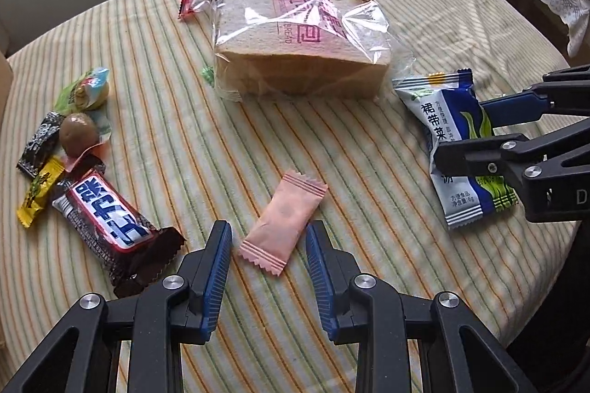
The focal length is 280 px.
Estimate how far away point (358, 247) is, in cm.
12.4
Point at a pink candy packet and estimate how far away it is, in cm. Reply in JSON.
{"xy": [283, 228], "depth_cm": 12.6}
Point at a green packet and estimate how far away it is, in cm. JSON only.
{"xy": [86, 89], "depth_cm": 14.9}
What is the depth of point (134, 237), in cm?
10.5
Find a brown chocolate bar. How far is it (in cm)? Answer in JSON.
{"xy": [113, 223], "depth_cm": 10.7}
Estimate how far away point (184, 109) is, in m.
0.164
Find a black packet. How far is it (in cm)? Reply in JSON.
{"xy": [42, 140], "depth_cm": 14.2}
